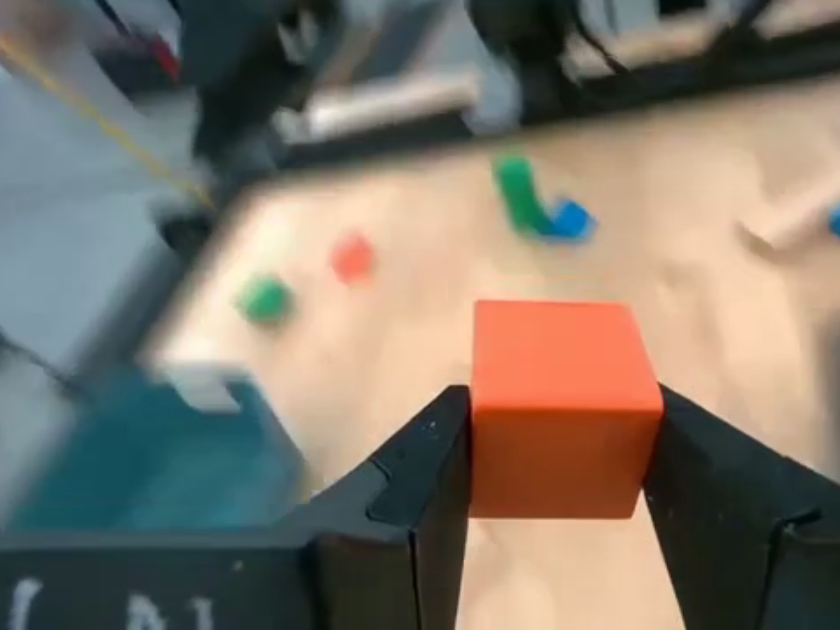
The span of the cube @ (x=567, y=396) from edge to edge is 3.0 centimetres.
